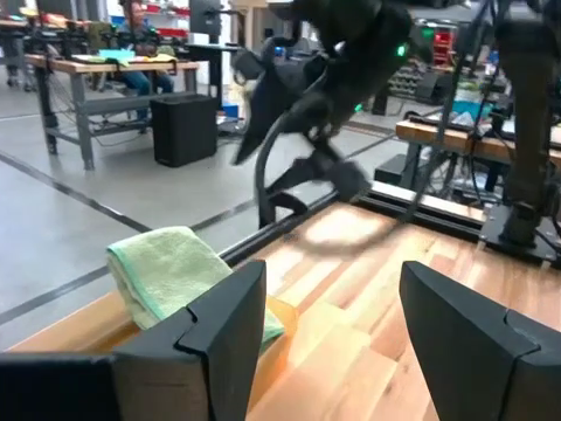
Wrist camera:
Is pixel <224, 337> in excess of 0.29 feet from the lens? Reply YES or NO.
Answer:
NO.
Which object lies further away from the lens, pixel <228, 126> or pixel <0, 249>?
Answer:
Pixel <228, 126>.
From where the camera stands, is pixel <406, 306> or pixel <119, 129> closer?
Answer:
Pixel <406, 306>.
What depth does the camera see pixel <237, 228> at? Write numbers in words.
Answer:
Eight feet.
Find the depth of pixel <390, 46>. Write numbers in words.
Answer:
One foot.
